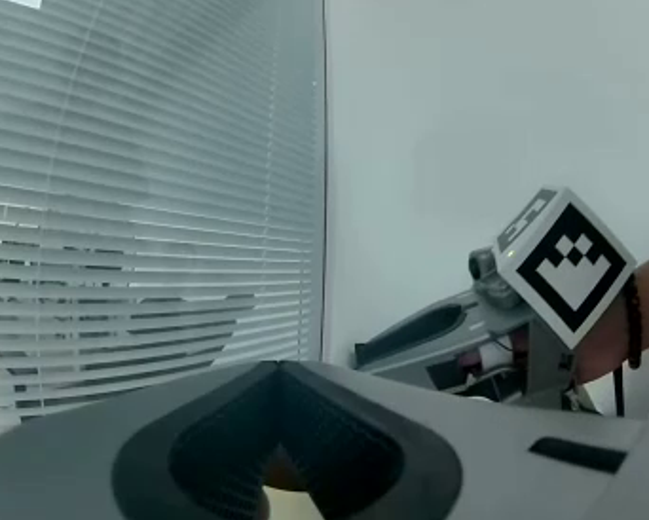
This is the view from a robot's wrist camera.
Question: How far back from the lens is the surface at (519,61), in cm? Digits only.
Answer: 55.8

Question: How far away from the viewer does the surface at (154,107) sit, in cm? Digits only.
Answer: 35.0

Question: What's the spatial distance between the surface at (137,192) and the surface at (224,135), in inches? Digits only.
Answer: 7.9

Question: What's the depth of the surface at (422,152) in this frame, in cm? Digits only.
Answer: 68.0

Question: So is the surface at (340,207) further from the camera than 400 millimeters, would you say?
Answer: yes

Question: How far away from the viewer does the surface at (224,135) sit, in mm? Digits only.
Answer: 469

